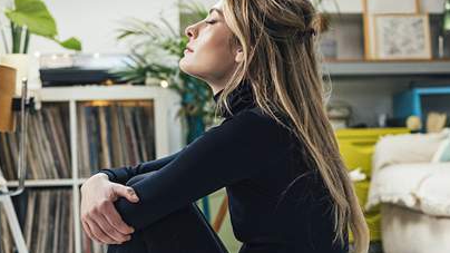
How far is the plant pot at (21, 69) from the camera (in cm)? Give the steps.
Edge pixels: (3, 55), (33, 95)
Actual size ≈ 21.2 cm
Size in the image = √((33 - 3)² + (95 - 55)²) = 50 px
Focal length ≈ 760 px
Depth = focal length · actual size / size in the image = 760 · 21.2 / 50 = 322.2 cm
